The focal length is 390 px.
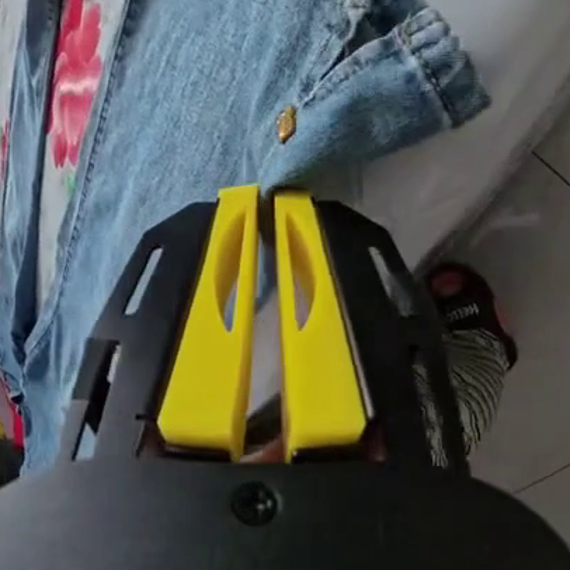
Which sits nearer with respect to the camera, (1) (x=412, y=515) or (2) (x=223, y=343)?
(1) (x=412, y=515)

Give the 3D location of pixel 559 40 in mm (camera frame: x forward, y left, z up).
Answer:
(115, -113, 88)

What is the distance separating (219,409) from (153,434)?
1.3cm

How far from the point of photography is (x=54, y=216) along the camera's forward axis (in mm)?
431

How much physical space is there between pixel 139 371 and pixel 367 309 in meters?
0.047

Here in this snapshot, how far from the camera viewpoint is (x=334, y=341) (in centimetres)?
7.8

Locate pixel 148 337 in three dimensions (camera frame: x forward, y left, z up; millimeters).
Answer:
(77, 27, -11)

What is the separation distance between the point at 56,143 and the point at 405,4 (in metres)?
0.416

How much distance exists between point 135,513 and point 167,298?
1.80 inches

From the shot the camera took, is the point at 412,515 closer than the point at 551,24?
Yes

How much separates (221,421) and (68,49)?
44.0 centimetres

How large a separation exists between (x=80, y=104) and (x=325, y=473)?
0.396 metres

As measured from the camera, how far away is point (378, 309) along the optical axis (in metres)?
0.084

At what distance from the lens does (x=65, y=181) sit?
385mm

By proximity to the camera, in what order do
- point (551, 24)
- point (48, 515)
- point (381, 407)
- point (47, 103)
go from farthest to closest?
point (47, 103), point (551, 24), point (381, 407), point (48, 515)

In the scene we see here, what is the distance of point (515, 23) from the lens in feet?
0.366

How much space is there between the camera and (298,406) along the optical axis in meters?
0.069

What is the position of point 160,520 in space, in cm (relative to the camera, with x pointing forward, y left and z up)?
(4.9, 1.6, -3.3)

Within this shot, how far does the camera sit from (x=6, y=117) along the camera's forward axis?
57.0 centimetres

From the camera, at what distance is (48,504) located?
0.157ft

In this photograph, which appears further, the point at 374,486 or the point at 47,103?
the point at 47,103

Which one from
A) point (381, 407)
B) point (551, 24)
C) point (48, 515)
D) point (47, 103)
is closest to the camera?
point (48, 515)

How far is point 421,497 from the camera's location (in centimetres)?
5.3
